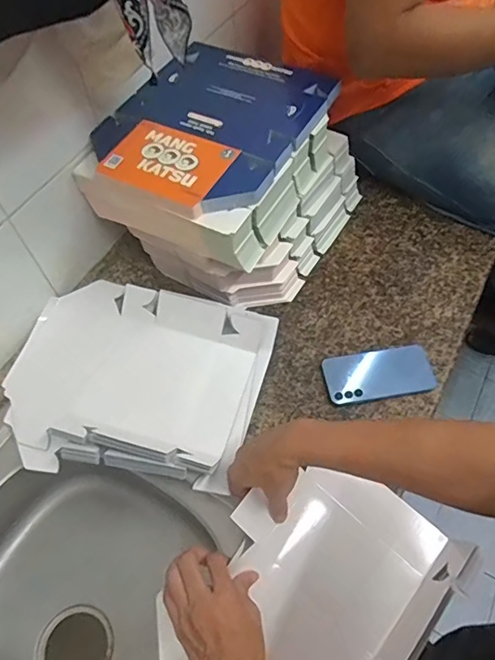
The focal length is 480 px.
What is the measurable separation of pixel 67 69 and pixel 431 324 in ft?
2.131

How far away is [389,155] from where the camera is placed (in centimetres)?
85.9

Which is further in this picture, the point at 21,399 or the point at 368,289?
the point at 368,289

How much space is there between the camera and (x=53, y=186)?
698 mm

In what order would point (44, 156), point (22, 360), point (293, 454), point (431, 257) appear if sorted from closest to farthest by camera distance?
point (293, 454) → point (44, 156) → point (22, 360) → point (431, 257)

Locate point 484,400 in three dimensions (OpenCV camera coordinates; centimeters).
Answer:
(79.9, 23.6, 161.4)

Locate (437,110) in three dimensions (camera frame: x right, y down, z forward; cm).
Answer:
(30.9, -35.6, 77.8)

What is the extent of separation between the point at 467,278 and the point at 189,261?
469mm

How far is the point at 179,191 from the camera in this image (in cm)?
64.2

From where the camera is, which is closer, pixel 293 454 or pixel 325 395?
pixel 293 454

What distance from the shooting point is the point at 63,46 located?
62.0 centimetres

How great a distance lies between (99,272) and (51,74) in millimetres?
327

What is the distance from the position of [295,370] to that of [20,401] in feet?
1.366

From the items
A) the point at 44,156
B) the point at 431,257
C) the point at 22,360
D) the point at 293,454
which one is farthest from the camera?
the point at 431,257

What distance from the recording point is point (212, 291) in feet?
2.632

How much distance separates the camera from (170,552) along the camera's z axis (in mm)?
748

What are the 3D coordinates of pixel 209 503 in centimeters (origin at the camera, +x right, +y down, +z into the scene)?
(-5.1, 23.7, 65.2)

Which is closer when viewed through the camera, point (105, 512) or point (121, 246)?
point (105, 512)

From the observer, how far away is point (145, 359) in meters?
0.737

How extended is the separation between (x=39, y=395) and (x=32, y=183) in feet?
1.002

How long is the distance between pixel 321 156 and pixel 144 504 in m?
0.638

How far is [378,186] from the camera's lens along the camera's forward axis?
911 mm

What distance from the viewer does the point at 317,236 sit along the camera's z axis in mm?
836
